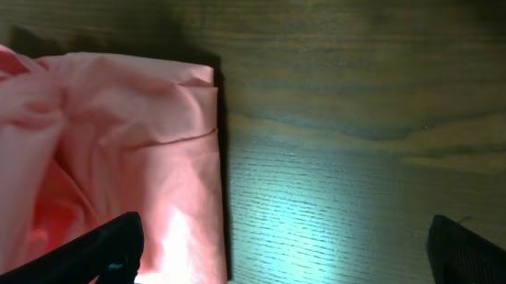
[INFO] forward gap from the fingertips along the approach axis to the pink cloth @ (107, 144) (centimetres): 14.4
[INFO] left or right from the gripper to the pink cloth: left
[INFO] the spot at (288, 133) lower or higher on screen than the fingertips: higher
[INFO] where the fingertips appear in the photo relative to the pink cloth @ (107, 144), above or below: below
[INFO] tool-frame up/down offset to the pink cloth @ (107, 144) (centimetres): 4.2 down
